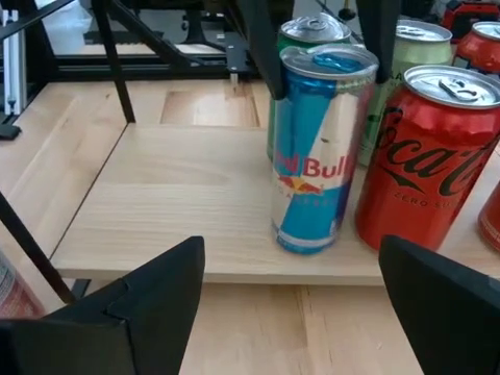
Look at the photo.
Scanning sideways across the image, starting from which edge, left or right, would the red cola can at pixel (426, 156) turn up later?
left
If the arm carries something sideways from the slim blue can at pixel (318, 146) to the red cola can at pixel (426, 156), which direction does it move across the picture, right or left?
right
